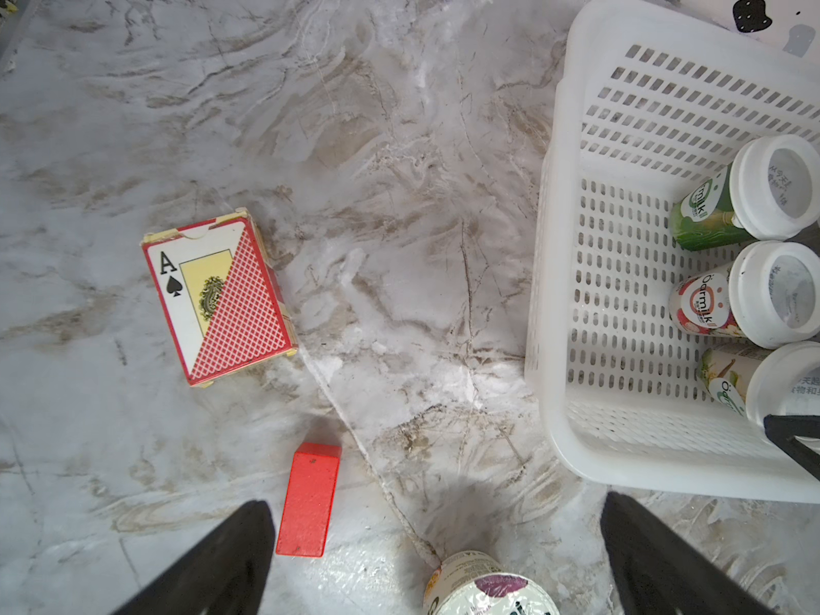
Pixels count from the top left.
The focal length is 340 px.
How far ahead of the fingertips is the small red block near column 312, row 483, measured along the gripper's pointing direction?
85 mm
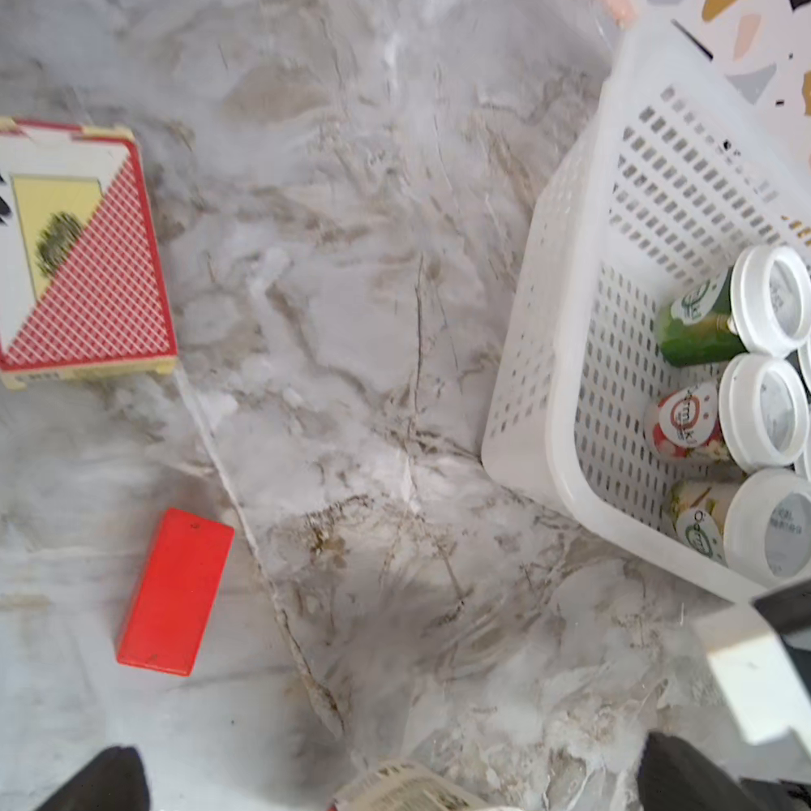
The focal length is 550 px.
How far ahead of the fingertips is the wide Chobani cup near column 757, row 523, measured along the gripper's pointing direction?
200 mm
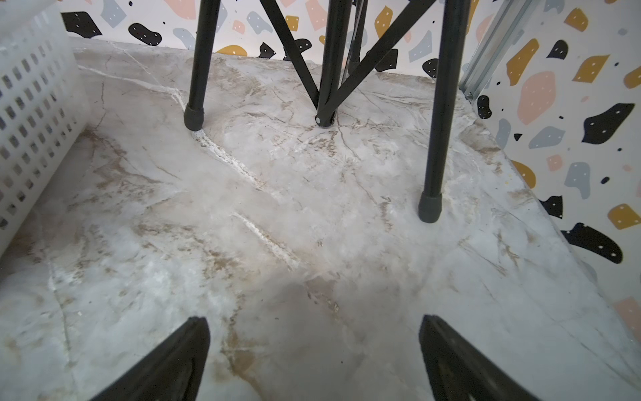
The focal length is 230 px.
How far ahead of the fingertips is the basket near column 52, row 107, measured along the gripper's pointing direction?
124 mm
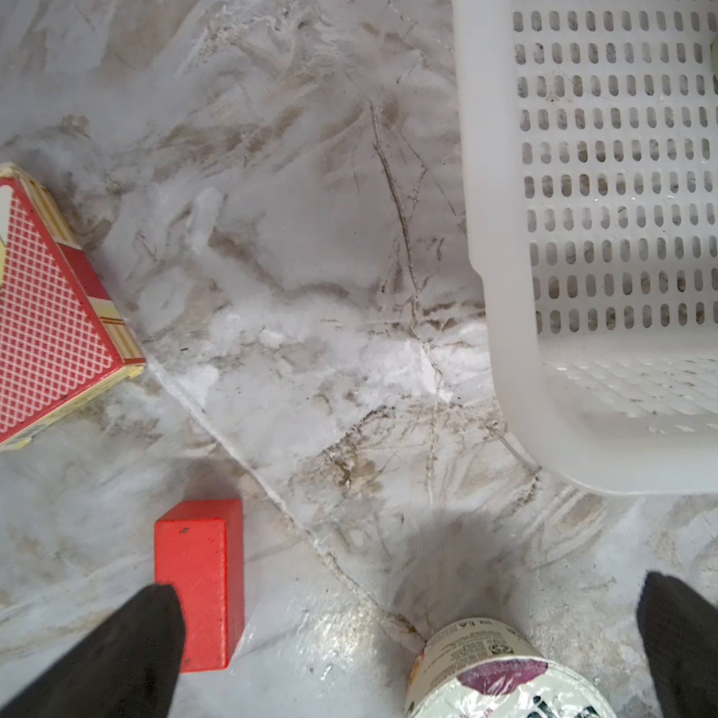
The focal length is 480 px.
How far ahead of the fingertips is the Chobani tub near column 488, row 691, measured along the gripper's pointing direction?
38 mm
